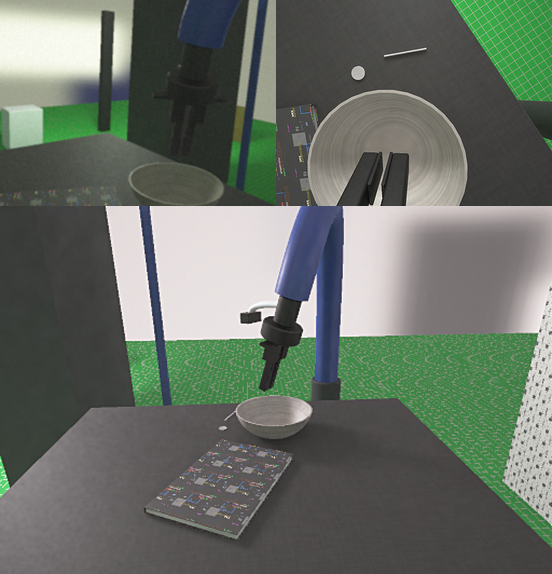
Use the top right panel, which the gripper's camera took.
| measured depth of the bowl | 231 millimetres. |
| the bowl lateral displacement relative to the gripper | 18 millimetres left. |
